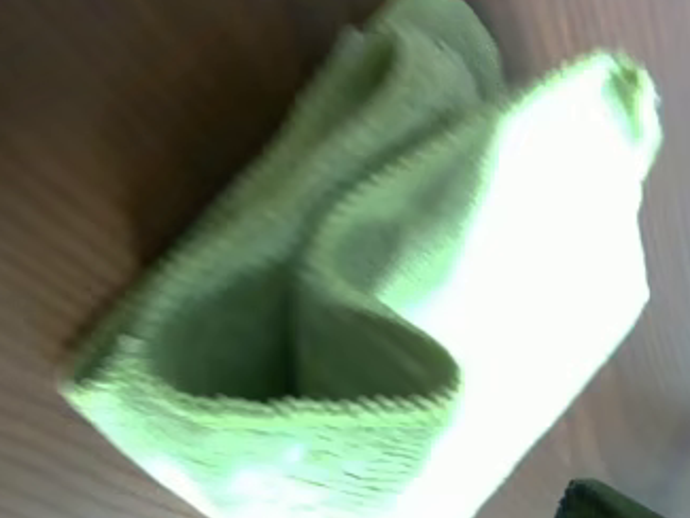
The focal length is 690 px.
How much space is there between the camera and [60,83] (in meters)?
0.110

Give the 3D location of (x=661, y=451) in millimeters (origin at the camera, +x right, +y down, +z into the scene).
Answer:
(217, 134, 518)

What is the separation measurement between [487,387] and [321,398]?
0.070 metres

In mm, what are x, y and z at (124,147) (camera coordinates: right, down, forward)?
(-41, -21, 123)

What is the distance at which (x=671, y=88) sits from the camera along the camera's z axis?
0.990ft

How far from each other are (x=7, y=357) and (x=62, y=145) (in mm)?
41

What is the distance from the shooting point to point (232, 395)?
0.130 m

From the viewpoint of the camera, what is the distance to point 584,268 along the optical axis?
181 millimetres

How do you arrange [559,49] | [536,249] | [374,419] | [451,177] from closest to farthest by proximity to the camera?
[374,419]
[451,177]
[536,249]
[559,49]

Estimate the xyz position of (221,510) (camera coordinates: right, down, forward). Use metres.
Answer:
(-0.023, 0.046, 0.124)

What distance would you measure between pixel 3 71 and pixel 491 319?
0.118 m

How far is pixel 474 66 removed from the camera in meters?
0.182

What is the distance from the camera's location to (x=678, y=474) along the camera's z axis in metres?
0.588

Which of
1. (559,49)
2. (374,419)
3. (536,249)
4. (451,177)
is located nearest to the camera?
(374,419)

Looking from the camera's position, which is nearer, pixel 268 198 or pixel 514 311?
pixel 268 198

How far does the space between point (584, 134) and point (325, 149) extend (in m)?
0.052

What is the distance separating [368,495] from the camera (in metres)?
0.122

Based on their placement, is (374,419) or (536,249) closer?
(374,419)

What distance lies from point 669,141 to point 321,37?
0.725 ft

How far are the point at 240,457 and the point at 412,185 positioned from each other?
0.187 feet

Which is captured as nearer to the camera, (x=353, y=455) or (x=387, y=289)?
(x=353, y=455)

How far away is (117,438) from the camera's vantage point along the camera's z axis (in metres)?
0.127

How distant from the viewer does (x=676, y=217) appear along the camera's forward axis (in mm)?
362
